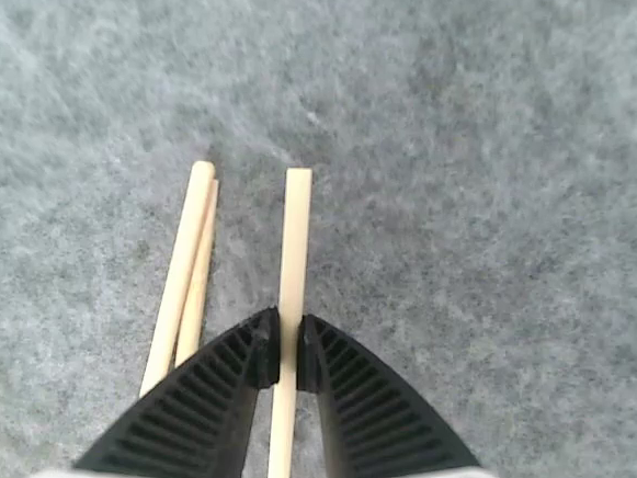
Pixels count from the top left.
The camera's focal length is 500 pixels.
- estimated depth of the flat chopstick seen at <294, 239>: 0.13 metres
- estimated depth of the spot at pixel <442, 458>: 0.08 metres
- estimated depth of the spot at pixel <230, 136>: 0.13 metres
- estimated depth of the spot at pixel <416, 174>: 0.13 metres
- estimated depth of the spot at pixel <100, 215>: 0.14 metres
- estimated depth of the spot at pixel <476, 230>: 0.13 metres
